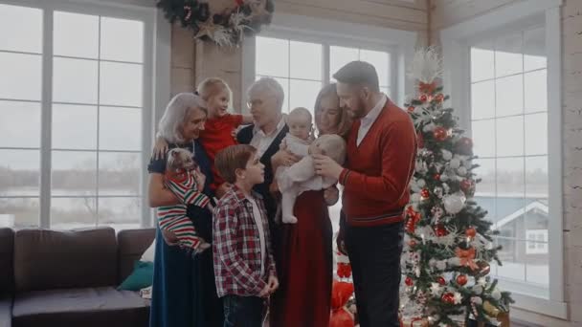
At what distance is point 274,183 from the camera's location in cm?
244

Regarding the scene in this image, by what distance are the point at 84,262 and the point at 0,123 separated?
1.23 m

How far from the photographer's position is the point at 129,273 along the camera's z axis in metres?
4.25

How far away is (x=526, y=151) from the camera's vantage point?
16.8 feet

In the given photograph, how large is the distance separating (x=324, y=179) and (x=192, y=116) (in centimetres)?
57

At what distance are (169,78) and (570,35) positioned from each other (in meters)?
3.12

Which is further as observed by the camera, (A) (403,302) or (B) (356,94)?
(A) (403,302)

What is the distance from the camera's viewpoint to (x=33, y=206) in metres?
4.51

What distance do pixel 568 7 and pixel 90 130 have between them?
3.81 meters

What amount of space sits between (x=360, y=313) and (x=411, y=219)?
2.12 m

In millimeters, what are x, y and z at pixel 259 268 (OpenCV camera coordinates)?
(-117, 395, 2277)

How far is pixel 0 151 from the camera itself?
440 centimetres

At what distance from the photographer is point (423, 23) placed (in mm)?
6074

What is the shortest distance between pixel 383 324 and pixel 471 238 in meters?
2.21

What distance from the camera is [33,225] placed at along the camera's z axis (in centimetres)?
452

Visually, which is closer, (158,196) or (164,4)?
(158,196)

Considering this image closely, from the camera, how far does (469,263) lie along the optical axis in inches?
167

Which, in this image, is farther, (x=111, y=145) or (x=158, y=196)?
(x=111, y=145)

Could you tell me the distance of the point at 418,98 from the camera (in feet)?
14.9

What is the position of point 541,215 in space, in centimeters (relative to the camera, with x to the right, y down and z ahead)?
(204, 42, 491)

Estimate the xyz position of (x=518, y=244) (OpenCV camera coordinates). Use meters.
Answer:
(1.94, 0.69, 5.15)
